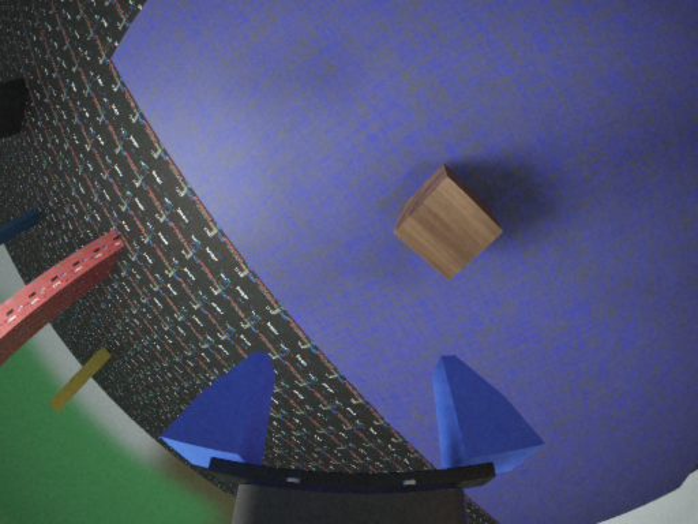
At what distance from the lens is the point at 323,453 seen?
178.1 cm

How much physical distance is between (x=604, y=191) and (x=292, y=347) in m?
1.297

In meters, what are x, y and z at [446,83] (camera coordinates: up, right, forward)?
(0.103, 0.056, 0.150)

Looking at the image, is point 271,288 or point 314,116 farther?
point 271,288

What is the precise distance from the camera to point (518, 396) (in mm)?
248

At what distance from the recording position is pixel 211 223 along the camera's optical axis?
1.091 metres

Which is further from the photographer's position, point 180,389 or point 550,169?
point 180,389

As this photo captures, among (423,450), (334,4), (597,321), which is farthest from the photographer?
(423,450)

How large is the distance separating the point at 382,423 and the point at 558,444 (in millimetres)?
1318

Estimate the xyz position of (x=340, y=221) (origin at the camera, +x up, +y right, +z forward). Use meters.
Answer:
(0.028, -0.006, 0.209)

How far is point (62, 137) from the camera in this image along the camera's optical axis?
3.594 ft

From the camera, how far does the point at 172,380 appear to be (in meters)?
1.856

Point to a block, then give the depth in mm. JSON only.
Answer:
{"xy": [446, 223], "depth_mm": 150}

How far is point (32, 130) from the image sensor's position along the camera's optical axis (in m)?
1.142

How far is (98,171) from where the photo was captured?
44.44 inches

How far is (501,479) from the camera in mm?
337

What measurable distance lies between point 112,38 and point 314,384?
1.870 meters

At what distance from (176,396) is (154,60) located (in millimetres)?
2490
